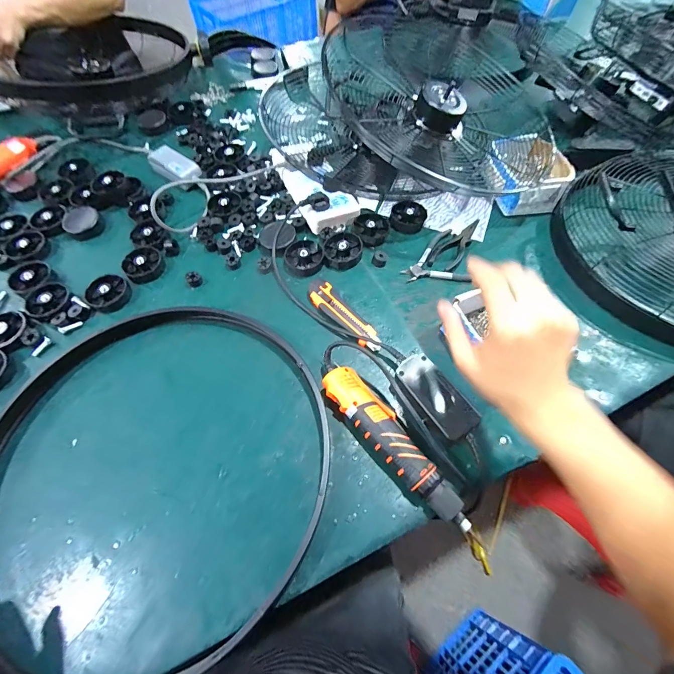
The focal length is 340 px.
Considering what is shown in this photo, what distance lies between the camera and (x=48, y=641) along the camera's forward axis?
34.9cm

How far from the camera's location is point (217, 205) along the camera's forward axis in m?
0.651

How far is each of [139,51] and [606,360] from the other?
128.6cm

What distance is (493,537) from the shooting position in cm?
100.5

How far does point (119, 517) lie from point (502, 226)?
760 mm

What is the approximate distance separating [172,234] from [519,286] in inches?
23.11

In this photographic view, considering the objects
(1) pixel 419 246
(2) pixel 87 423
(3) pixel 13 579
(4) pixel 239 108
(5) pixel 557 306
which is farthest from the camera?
(4) pixel 239 108

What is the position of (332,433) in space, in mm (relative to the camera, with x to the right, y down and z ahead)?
(-6, 129, 453)

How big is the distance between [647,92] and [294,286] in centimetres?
86.8

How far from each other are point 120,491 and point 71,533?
64 mm

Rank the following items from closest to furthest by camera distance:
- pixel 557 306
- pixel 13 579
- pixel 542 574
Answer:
pixel 557 306 → pixel 13 579 → pixel 542 574

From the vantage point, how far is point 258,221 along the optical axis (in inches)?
25.21

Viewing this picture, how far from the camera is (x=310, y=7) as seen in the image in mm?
1988

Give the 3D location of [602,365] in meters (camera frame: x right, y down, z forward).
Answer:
(0.386, 0.041, 0.492)

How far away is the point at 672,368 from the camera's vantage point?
0.485 meters

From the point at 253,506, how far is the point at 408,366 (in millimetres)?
262

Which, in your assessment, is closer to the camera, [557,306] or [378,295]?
[557,306]

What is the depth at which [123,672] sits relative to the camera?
338 mm

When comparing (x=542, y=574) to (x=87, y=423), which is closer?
(x=87, y=423)

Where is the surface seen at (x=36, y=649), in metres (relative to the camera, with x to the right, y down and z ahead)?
(-0.306, 0.319, 0.346)

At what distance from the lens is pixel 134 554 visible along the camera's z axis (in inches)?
15.45

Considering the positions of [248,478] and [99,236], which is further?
[99,236]

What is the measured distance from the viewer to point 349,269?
586 millimetres
